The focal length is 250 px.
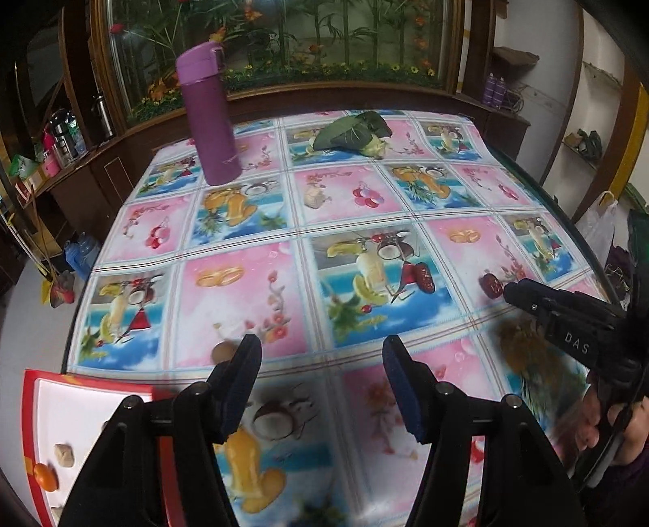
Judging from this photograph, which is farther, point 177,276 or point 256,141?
point 256,141

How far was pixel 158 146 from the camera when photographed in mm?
949

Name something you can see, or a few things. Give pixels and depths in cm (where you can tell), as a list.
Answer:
- leafy vegetable [353, 132]: 36.4 cm
- red-rimmed tray [30, 406]
- counter [364, 226]: 27.9 cm
- small brown fruit [222, 351]: 17.6 cm
- purple flask [208, 117]: 26.3 cm

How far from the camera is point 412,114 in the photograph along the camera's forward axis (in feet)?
1.477

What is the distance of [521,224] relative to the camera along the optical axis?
290 mm

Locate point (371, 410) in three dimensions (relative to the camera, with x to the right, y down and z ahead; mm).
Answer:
(37, 101, 164)

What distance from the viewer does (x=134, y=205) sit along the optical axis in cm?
32.0

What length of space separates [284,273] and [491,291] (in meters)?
0.219

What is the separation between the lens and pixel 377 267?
24.5cm

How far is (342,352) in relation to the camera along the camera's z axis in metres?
0.194

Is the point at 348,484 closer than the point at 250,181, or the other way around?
the point at 348,484

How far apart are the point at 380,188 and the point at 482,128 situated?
1.290 m

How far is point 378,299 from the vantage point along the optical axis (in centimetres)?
22.3

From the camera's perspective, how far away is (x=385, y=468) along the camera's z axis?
0.135 metres

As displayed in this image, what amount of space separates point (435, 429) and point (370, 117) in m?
0.428

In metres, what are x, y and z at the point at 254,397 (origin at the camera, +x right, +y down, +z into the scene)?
(-0.052, 0.095, 0.172)

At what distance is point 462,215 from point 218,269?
311 millimetres
